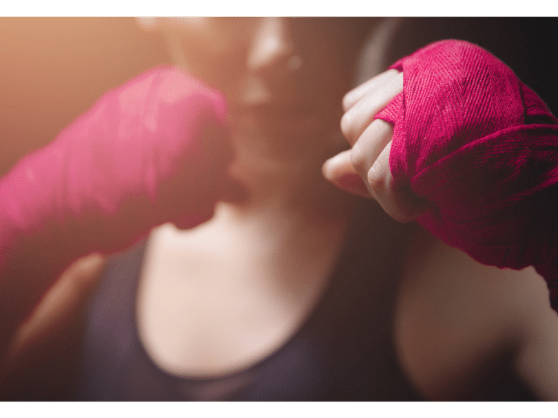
Input: How far from the camera would you say the woman @ column 302, row 262 is (cm)?
Output: 53.9 cm
Input: depth from camera for pixel column 111, row 62
I need it in cm.
Output: 53.7 cm
Input: Distance of the black sports bra @ column 288, row 371 from the lens (cm)?
Output: 54.0 cm
Input: What distance is there between the woman @ column 302, row 262 and the black sports bra @ column 288, row 371 (cm)?
Output: 10.9 cm
Input: Is pixel column 121, row 311 further back in the scene than pixel column 550, row 131?
Output: Yep
